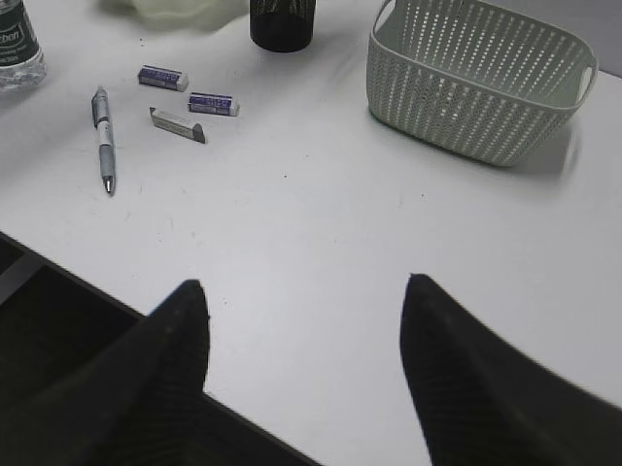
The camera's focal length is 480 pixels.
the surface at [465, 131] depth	45.2 centimetres.
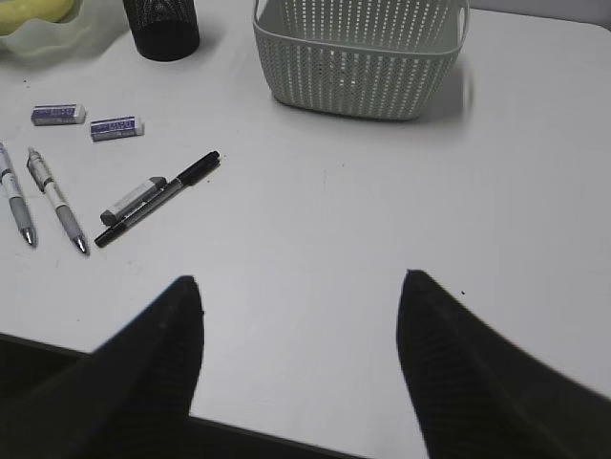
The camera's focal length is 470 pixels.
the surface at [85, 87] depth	51.4 centimetres.
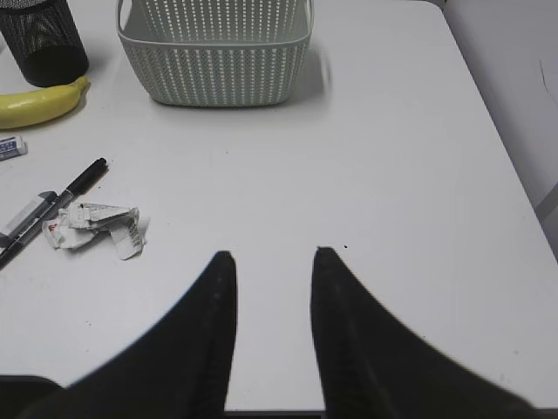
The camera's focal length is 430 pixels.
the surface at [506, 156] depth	45.6 centimetres.
